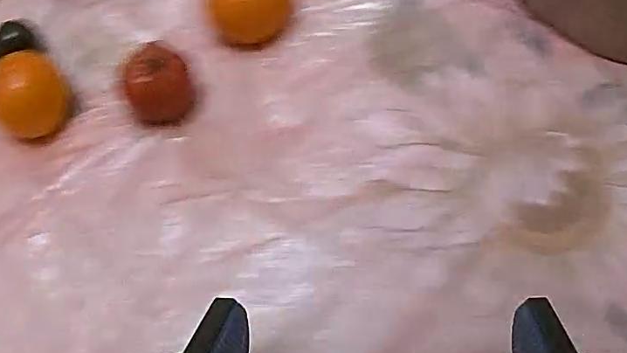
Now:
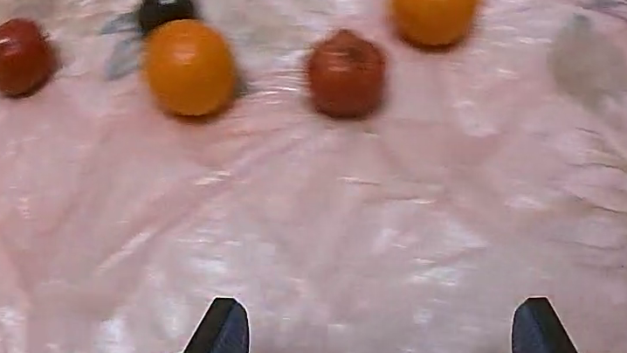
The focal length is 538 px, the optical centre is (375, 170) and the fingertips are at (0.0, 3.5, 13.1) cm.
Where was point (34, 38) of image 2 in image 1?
out of view
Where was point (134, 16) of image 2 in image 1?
out of view
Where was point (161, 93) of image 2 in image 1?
[5, 120]
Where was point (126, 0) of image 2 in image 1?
out of view
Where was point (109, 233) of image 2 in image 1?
out of view
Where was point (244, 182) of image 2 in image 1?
[67, 194]
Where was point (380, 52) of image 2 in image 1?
[184, 59]
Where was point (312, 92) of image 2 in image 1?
[130, 104]
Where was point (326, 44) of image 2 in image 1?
[135, 58]
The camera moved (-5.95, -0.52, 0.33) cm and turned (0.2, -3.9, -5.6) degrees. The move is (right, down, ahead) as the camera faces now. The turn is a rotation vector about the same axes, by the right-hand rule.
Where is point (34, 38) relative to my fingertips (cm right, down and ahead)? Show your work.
Match in image 1: out of view, so can't triangulate
Depth ~ 18.8 cm
Right of the camera ~ -14.3 cm
Down from the camera ~ -5.5 cm
Offset = (right, down, depth) - fingertips = (-14.3, -5.5, 18.8) - (0.0, 3.5, 13.1) = (-14.3, -9.0, 5.7) cm
Would the fingertips close on that exact spot? no
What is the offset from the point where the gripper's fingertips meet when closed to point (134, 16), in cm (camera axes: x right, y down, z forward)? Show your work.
Match in image 1: out of view, so can't triangulate
Depth ~ 20.8 cm
Right of the camera ~ -10.3 cm
Down from the camera ~ -6.6 cm
Offset = (right, down, depth) - fingertips = (-10.3, -6.6, 20.8) - (0.0, 3.5, 13.1) = (-10.3, -10.1, 7.7) cm
Would the fingertips close on that exact spot? no
